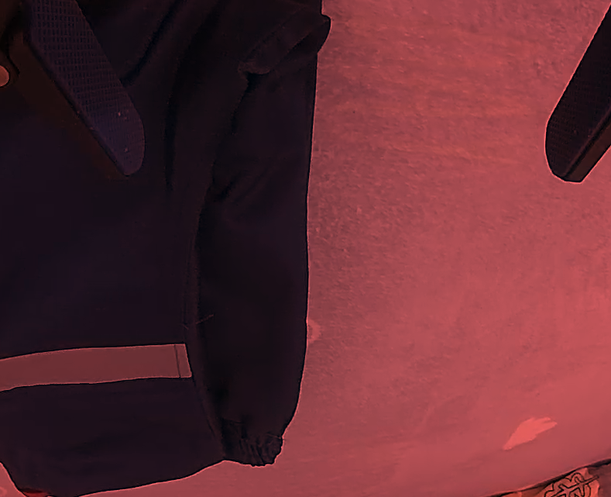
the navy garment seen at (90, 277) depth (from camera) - 21 cm.
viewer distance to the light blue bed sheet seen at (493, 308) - 35 cm.
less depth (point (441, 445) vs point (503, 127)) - Point (503, 127).
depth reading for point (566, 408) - 51 cm.
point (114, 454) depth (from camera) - 29 cm.
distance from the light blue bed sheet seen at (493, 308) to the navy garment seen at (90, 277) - 29 cm.
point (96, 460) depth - 29 cm.
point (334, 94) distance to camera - 22 cm.
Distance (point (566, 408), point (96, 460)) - 53 cm.
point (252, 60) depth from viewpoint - 15 cm.
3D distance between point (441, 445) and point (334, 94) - 44 cm.
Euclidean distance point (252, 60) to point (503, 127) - 16 cm.
